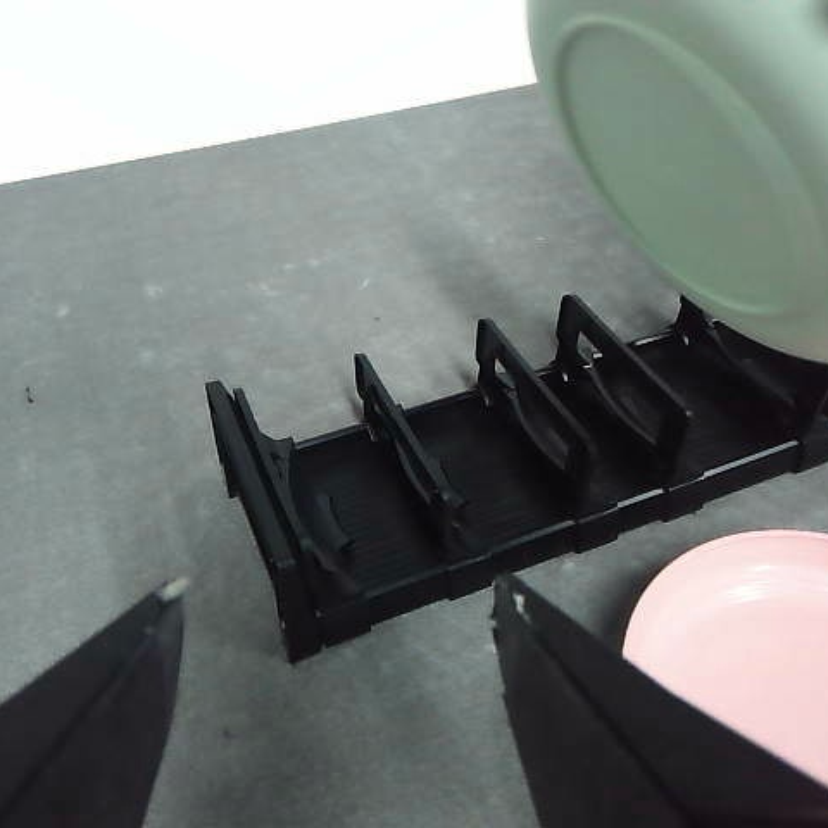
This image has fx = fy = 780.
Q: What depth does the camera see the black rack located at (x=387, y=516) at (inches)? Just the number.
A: 16.5
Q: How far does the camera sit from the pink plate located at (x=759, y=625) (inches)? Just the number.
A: 14.5
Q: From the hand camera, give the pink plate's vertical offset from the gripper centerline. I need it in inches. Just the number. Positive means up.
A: -5.9
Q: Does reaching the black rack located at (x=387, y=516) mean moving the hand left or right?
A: right
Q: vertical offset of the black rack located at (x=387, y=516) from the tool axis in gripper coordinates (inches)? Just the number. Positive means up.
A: -5.0
